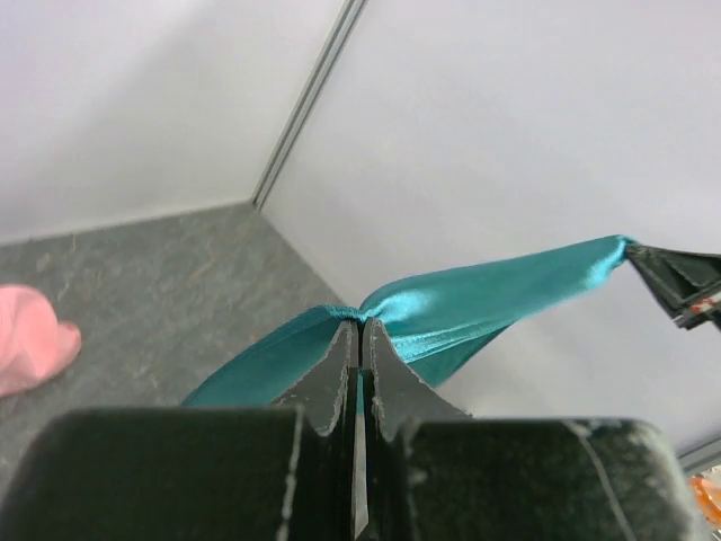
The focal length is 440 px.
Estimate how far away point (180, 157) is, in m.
0.854
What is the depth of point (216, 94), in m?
0.805
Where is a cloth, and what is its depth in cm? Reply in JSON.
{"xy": [38, 344], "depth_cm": 56.6}
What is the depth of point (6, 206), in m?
0.663
